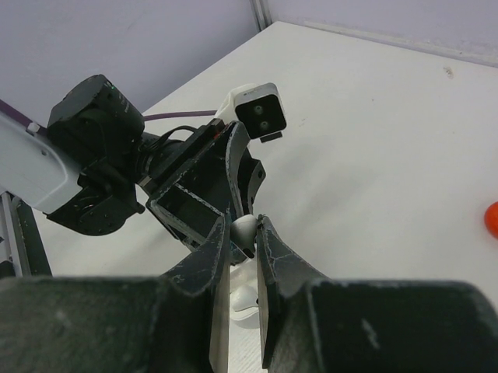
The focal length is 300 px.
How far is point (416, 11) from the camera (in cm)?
49.6
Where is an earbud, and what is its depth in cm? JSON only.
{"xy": [243, 228], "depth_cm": 13.9}
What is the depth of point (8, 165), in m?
0.246
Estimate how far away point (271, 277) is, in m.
0.076
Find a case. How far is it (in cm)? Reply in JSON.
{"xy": [243, 300], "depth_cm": 17.8}
